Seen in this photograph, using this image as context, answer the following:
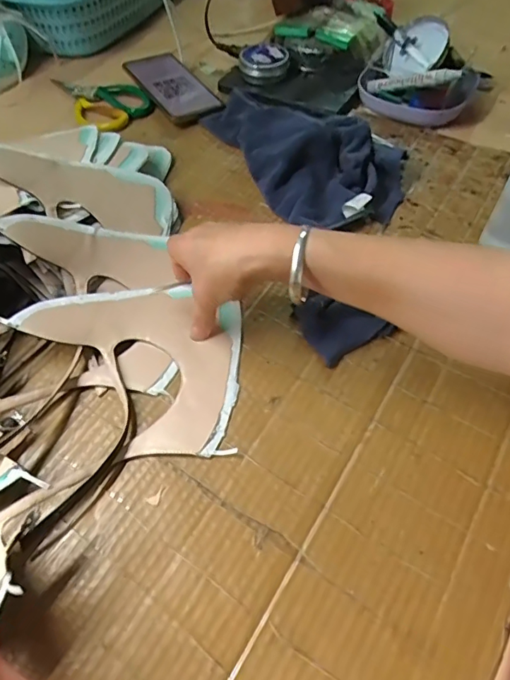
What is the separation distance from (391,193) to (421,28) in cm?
24.8

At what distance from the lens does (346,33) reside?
66.3 cm

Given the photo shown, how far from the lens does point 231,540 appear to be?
13.78 inches

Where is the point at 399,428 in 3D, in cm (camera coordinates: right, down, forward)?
(11.5, 7.1, 39.6)

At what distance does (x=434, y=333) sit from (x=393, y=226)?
0.783 feet

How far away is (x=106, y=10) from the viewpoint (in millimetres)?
709

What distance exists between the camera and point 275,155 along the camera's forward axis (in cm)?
54.1

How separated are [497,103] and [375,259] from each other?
0.49m

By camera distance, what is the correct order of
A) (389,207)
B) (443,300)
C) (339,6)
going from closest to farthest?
(443,300) < (389,207) < (339,6)

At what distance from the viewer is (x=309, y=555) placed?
34.4 cm

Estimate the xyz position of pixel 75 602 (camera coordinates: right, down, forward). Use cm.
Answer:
(-12.1, 17.6, 33.2)

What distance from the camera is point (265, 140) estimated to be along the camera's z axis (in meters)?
0.56

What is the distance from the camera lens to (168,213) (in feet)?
1.73

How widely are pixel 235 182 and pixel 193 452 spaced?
0.33 meters

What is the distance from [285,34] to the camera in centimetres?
68.5

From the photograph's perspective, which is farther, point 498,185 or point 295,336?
point 498,185

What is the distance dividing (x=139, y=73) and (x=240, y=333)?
1.533ft

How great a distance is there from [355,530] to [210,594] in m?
0.11

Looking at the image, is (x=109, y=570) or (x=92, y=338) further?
(x=92, y=338)

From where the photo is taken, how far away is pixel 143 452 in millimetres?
390

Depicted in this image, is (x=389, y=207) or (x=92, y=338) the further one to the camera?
(x=389, y=207)

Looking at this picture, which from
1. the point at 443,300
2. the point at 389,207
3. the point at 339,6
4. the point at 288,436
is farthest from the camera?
the point at 339,6

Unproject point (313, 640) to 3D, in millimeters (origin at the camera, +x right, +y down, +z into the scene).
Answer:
(37, 190, 314)
